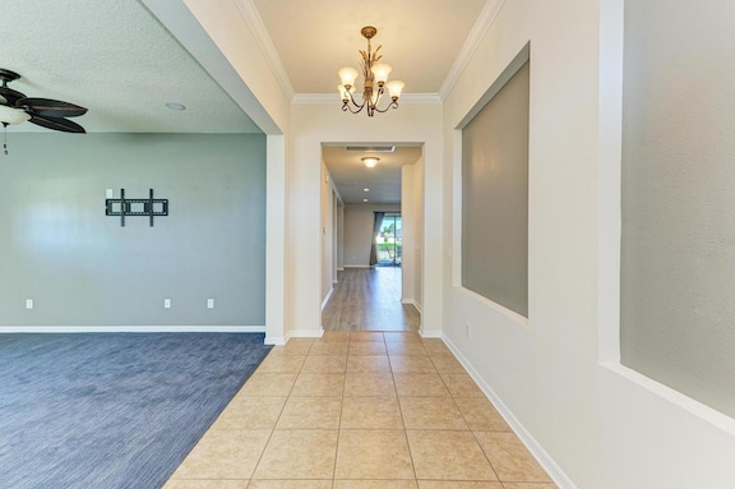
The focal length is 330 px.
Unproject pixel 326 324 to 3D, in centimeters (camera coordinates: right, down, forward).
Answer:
(-60, 115, 475)

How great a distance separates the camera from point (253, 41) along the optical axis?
2597 millimetres

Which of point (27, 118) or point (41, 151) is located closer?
point (27, 118)

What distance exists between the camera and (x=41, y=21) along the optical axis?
216cm

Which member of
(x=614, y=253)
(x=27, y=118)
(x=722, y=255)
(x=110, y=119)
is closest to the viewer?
(x=722, y=255)

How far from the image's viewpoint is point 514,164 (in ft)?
7.84

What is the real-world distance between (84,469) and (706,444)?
274 centimetres

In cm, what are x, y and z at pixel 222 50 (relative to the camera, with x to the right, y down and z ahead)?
(-90, -120, 202)

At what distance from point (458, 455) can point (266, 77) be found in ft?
10.7

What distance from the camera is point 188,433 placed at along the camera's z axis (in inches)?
83.5

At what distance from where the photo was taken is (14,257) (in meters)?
4.37

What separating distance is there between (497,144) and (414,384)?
2.09 meters

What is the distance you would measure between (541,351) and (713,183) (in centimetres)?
114

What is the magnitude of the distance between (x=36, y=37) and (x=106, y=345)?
3171 millimetres

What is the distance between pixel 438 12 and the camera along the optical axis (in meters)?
2.47

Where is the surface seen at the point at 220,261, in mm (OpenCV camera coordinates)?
(-2020, 226, 4474)

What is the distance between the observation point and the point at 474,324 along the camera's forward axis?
300 centimetres

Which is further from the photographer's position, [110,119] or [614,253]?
[110,119]

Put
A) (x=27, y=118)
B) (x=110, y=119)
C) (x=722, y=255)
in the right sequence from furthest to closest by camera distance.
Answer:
(x=110, y=119), (x=27, y=118), (x=722, y=255)

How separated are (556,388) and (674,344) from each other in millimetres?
672

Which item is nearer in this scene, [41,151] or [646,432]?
[646,432]

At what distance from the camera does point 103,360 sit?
11.0 feet

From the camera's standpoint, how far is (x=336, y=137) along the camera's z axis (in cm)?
399
